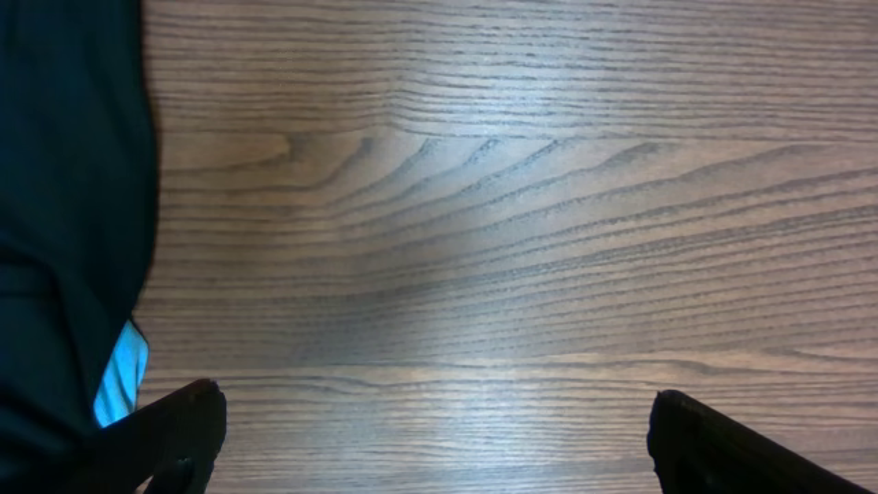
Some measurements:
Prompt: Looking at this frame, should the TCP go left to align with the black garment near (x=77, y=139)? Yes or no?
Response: Yes.

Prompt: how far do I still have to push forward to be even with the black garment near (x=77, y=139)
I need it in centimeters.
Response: 12.2

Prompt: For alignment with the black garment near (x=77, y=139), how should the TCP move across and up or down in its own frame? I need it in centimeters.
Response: 15.8 to the left; 3.0 up

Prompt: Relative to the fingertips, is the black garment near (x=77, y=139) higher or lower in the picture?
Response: Higher.

